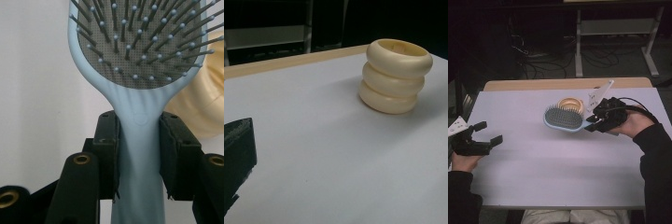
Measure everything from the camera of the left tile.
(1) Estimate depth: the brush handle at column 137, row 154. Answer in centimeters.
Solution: Around 9cm.
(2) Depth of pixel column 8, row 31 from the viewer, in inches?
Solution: Around 11in.
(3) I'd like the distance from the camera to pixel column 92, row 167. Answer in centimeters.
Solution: Around 6cm.
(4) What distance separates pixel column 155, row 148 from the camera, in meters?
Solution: Around 0.09m.
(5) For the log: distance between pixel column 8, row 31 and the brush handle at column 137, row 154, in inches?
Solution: Around 11in.
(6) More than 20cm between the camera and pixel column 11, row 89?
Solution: Yes.
